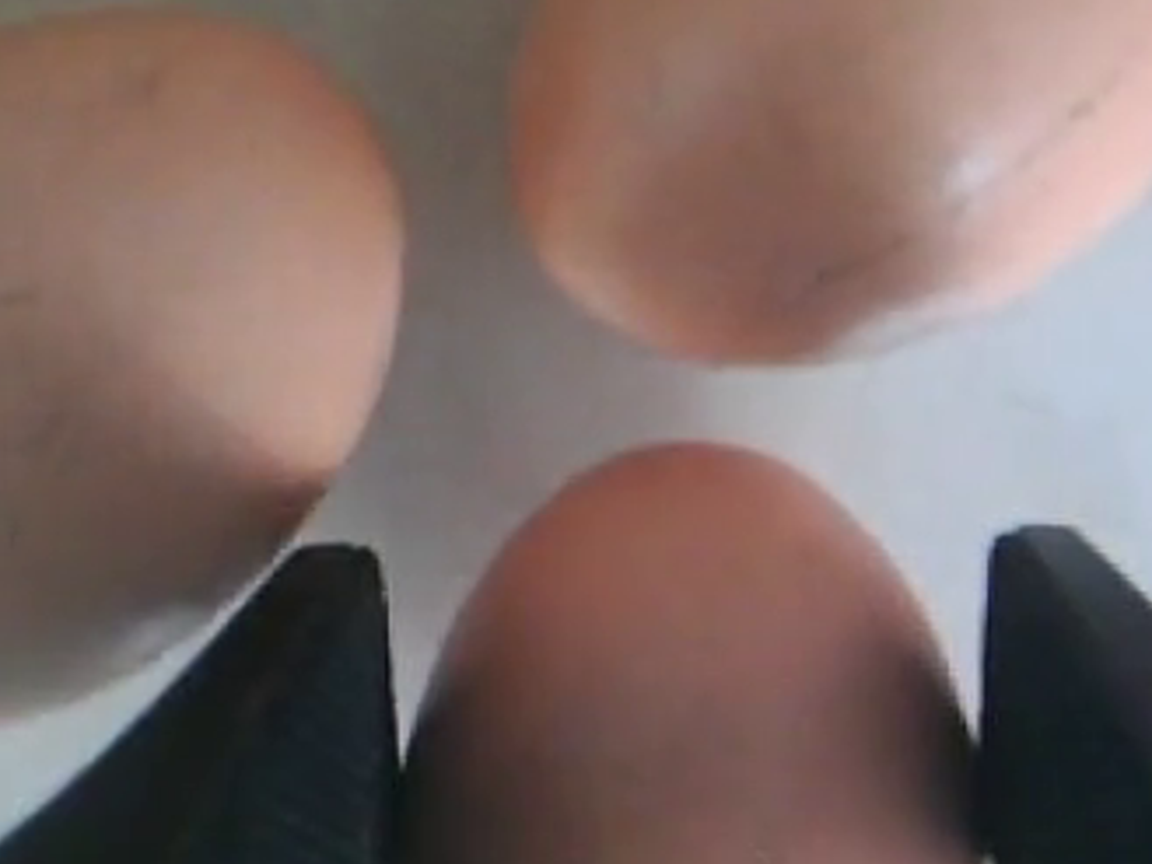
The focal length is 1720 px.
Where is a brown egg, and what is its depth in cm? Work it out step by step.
Location: (691, 851)
Edges: (411, 769), (971, 769)
Apparent size = 971 − 411 = 560 px
Physical size ≈ 3.5 cm
Distance = focal length × physical size ÷ apparent size = 1720 × 3.5 ÷ 560 = 10.8 cm
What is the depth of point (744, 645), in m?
0.104
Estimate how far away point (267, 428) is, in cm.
10.9
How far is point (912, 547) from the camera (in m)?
0.159
